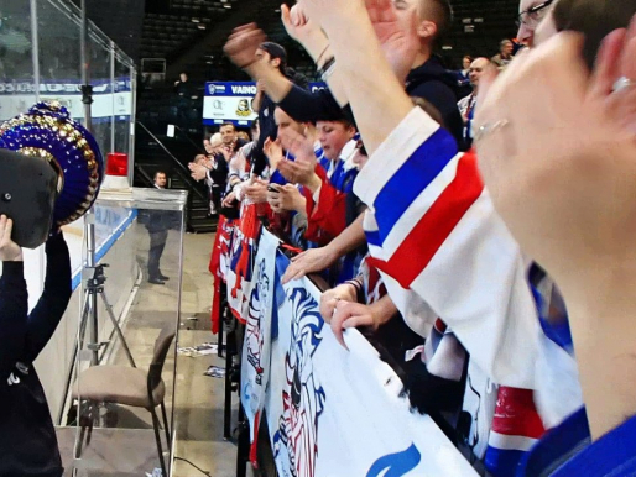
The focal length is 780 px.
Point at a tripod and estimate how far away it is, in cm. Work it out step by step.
Position in the image: (94, 347)
Edge pixels: (74, 471), (99, 263)
Span in the image = sqrt((99 - 74)^2 + (471 - 263)^2) = 209 px
Actual span ≈ 103.7 cm
Depth = focal length * actual span / span in the image = 780 * 103.7 / 209 = 387.0 cm
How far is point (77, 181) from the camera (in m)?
2.33
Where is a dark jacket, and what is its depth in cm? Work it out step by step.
Position in the image: (416, 88)
Edge pixels: (280, 105), (455, 95)
Span in the image = sqrt((455 - 280)^2 + (105 - 95)^2) = 175 px
Actual span ≈ 49.2 cm
Depth = focal length * actual span / span in the image = 780 * 49.2 / 175 = 219.3 cm
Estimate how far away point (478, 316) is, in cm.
132.2
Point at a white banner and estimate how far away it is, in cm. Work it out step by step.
Position in the image: (259, 331)
Edge pixels: (251, 440), (266, 230)
Span in the image = sqrt((266 - 251)^2 + (440 - 230)^2) = 211 px
Actual span ≈ 95.9 cm
Depth = focal length * actual span / span in the image = 780 * 95.9 / 211 = 354.5 cm
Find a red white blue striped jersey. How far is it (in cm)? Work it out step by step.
Position in the image: (448, 246)
Edge pixels: (389, 137), (527, 387)
Span in the image = sqrt((527 - 389)^2 + (387 - 137)^2) = 286 px
Actual span ≈ 48.4 cm
Depth = focal length * actual span / span in the image = 780 * 48.4 / 286 = 132.0 cm
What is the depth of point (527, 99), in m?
0.98
